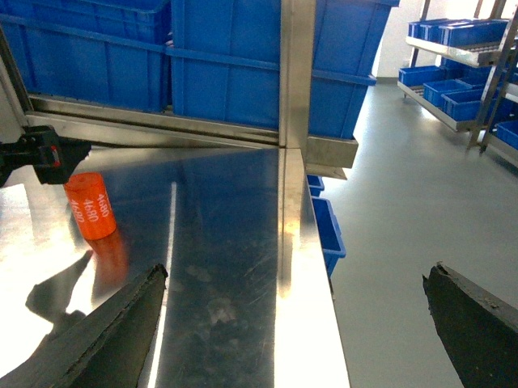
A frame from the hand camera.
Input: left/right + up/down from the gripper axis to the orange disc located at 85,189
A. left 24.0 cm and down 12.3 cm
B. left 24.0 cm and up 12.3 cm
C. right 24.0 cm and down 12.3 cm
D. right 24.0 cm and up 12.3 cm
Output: A
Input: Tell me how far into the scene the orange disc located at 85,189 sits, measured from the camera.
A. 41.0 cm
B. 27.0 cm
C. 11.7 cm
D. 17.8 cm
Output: A
